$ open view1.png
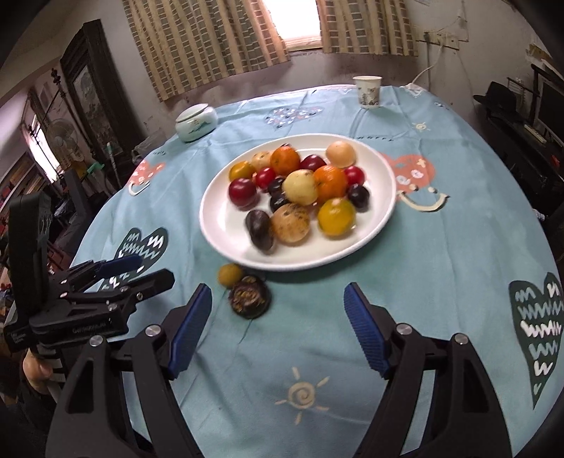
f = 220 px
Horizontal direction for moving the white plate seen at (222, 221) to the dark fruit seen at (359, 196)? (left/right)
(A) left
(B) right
(B)
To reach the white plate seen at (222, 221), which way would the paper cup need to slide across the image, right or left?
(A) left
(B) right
(A)
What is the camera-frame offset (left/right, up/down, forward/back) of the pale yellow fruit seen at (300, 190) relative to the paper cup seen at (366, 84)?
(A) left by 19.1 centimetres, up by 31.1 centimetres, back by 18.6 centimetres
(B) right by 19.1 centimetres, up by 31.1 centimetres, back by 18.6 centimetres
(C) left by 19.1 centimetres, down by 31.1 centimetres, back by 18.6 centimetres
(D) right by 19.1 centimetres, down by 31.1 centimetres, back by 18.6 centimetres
(C)
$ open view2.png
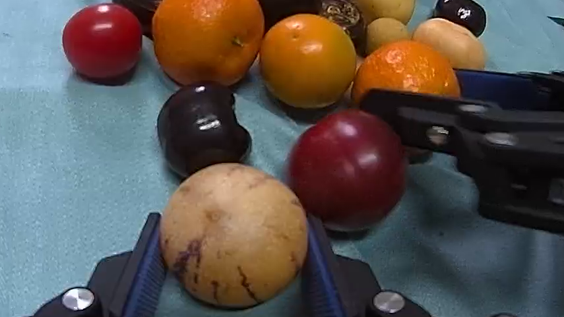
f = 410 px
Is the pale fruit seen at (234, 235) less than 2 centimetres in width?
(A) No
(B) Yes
(A)
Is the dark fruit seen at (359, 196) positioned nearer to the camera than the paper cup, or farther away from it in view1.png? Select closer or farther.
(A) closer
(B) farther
(A)
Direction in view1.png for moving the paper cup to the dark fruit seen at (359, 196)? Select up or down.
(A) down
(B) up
(A)
